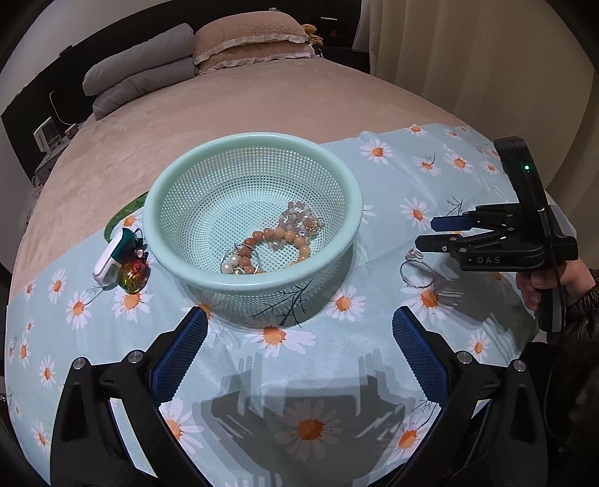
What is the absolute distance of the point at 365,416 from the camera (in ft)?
0.51

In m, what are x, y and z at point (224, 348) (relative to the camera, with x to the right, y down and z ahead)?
(-0.070, 0.098, 0.193)

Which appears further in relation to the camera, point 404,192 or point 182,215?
point 404,192

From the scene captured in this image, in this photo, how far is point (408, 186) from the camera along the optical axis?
32.9cm

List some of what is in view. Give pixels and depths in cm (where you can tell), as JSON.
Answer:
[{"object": "daisy cloth", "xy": [299, 378], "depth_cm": 17.9}, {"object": "bead bracelet", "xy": [277, 244]}]

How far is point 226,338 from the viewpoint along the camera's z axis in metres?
0.20

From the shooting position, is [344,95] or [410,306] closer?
[410,306]

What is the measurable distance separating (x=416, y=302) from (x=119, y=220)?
1.392ft

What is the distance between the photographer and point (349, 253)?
0.843 feet

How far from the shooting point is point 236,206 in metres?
0.29

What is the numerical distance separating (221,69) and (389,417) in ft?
4.74

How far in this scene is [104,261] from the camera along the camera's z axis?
0.21m

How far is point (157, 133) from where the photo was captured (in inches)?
17.68

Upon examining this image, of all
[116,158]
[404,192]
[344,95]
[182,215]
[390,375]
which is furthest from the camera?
[344,95]

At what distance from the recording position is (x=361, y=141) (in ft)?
1.30

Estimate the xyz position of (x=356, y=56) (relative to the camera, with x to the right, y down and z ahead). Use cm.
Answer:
(42.5, -138.9, 124.7)

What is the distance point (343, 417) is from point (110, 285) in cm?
31.0

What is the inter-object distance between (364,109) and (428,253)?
16.79 inches
